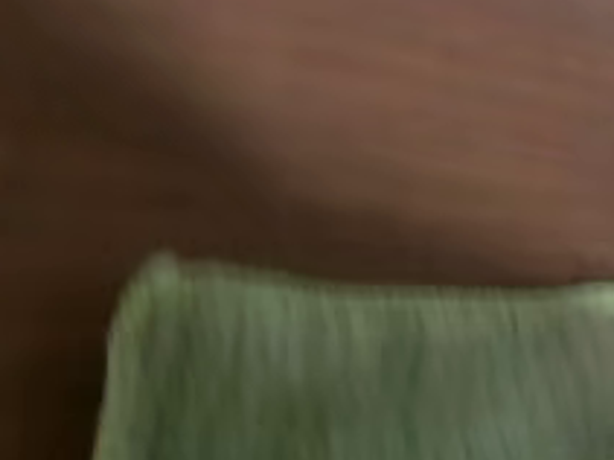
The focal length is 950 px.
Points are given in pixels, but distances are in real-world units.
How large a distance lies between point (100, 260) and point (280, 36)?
2.00 inches

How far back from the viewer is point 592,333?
0.21 m

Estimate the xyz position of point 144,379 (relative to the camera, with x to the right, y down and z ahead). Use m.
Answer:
(-0.023, 0.022, 0.138)

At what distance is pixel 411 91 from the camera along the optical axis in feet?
0.59

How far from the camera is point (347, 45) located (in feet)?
0.56

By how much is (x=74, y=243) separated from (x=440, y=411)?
3.08 inches

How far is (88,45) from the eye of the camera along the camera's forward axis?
0.14 metres

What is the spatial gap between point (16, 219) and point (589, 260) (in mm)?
134

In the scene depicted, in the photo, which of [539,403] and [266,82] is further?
[539,403]

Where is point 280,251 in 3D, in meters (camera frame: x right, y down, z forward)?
(-0.004, 0.004, 0.156)

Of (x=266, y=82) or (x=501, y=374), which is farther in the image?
(x=501, y=374)

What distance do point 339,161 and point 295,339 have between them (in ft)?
0.11

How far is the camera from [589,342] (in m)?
0.21

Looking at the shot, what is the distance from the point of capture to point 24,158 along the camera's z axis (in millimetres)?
131

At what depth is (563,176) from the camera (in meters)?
0.21

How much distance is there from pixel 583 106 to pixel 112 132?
0.12 metres

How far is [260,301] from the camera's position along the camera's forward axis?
152 millimetres

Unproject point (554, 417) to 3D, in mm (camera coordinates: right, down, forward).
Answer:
(53, 40, 197)

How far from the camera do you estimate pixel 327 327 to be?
0.526ft

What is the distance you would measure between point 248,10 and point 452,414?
3.24 inches
